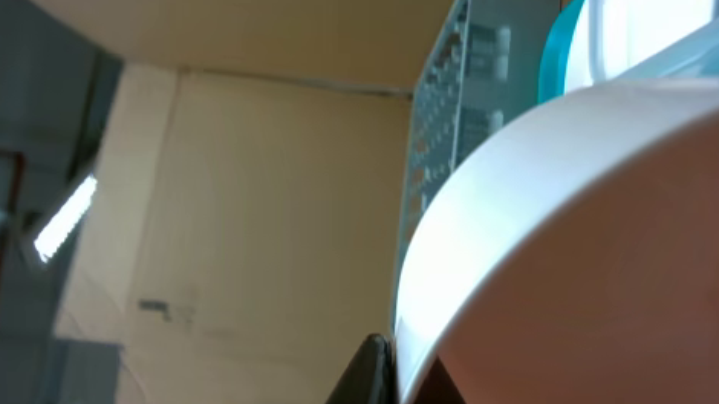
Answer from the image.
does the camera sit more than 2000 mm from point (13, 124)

no

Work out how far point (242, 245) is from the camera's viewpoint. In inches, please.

43.1 in or so.

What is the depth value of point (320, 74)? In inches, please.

Around 39.7 in.

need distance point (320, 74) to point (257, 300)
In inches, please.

19.7 in or so.

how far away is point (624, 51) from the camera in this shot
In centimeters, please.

Point (624, 51) sits about 35.7 cm away.

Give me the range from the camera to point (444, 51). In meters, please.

The depth is 0.775 m.

